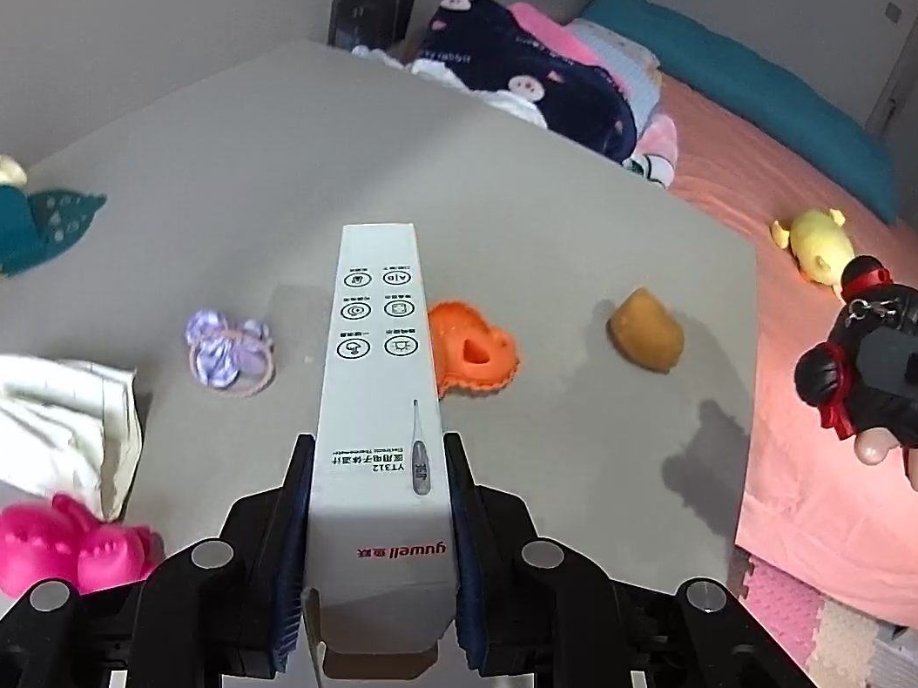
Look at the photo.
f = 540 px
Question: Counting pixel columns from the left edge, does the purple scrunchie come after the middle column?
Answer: no

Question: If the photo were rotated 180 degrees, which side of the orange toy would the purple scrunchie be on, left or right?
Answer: right

